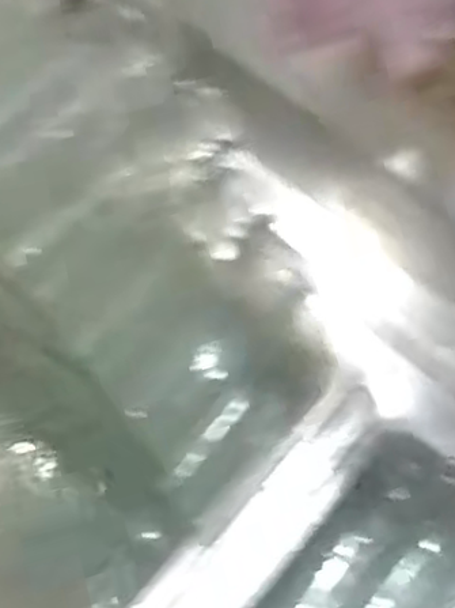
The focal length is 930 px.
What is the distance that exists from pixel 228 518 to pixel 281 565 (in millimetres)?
41

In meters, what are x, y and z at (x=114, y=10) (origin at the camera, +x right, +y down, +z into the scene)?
(-0.050, -0.130, 0.405)

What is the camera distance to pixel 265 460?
563 mm

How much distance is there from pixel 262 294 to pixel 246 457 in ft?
0.322

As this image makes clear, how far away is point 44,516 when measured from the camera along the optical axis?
0.632m

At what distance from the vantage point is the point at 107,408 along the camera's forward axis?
468 millimetres

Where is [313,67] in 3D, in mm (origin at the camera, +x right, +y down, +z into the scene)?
(52, -144, 555)

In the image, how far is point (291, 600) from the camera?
1.778ft

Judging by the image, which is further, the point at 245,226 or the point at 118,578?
the point at 118,578

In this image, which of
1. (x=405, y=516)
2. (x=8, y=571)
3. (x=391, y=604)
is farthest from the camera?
(x=8, y=571)

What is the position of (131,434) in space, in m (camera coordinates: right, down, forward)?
(-0.049, 0.066, 0.480)

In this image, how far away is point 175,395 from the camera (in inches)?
19.61

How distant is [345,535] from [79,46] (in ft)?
1.052

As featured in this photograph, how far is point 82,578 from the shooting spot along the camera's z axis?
2.012 ft

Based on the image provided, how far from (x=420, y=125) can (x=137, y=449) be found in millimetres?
239

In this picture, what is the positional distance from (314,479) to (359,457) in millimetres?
30

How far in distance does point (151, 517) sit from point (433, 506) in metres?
0.185

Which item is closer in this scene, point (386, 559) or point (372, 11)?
point (372, 11)

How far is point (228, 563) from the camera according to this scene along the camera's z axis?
0.541 meters

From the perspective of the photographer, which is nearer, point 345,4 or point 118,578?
point 345,4

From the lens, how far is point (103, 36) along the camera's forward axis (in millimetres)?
412

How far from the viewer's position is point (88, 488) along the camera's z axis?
639 mm

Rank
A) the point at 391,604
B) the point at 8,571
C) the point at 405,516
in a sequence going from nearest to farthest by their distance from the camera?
the point at 391,604
the point at 405,516
the point at 8,571
